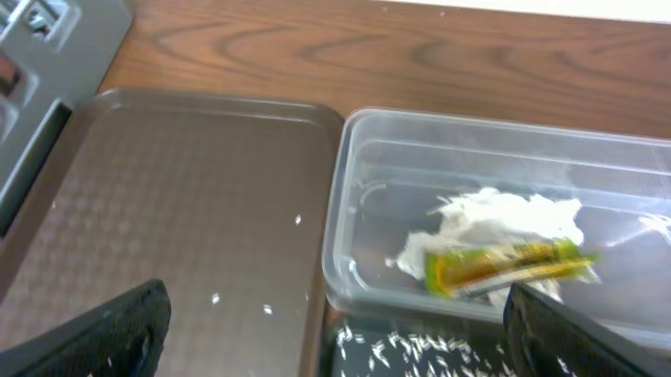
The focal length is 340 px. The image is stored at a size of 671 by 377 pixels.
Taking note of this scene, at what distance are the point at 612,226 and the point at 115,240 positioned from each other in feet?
1.52

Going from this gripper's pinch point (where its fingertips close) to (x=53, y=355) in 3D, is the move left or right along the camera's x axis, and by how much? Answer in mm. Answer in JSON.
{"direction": "left", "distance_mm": 48}

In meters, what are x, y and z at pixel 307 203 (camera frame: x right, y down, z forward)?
(-0.024, 0.016, 0.330)

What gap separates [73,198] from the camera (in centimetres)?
33.8

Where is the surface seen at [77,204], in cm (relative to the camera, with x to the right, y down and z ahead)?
(-25.4, 1.8, 33.6)

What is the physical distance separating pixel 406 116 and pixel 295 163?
139 millimetres

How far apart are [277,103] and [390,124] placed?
163 millimetres

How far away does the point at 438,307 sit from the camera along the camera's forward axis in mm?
263

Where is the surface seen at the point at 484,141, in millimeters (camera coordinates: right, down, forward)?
(117, -35, 261)

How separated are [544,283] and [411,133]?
0.16 meters

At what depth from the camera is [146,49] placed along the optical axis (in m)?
0.42

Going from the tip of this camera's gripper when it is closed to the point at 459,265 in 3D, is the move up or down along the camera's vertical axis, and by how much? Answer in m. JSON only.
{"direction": "down", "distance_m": 0.029}

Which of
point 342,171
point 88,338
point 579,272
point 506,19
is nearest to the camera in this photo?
point 88,338

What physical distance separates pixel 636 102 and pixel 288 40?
0.40 m

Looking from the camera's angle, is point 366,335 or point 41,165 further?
point 41,165

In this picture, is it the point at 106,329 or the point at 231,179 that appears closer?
the point at 106,329

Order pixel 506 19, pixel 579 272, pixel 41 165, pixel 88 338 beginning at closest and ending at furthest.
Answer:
1. pixel 88 338
2. pixel 579 272
3. pixel 41 165
4. pixel 506 19

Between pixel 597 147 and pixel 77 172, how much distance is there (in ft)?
1.56

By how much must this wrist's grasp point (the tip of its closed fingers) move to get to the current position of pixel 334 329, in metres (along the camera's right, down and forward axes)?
(0.002, 0.084, 0.189)

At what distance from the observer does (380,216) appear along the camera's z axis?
12.59 inches

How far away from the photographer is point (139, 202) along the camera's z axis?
335 millimetres

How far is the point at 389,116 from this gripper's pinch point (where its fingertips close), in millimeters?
181

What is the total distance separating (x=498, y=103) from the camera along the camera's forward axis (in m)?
0.37

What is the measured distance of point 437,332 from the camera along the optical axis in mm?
279

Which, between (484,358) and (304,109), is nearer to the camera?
(484,358)

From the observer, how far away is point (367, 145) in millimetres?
276

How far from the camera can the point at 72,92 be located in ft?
1.20
